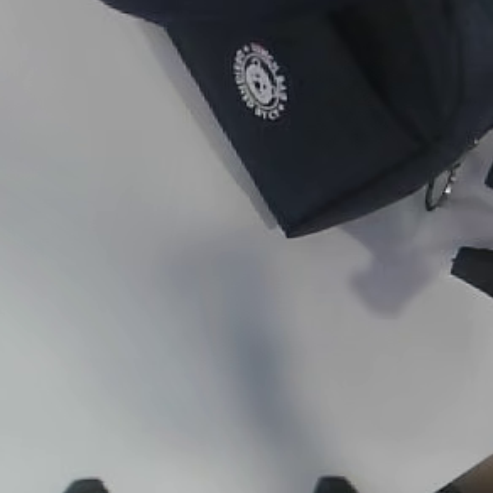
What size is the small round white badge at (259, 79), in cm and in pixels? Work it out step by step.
Actual size ≈ 3.5 cm
Endpoints: (248, 44), (273, 121)
Size in the image = √((273 − 248)² + (121 − 44)²) = 81 px
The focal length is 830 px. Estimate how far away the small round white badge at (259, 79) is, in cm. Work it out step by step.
Depth = focal length × actual size / size in the image = 830 × 3.5 / 81 = 35.9 cm
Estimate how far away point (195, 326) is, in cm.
42.9
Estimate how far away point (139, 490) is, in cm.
41.6
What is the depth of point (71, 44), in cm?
42.9
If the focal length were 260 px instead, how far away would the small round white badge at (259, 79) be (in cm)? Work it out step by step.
Depth = focal length × actual size / size in the image = 260 × 3.5 / 81 = 11.2 cm
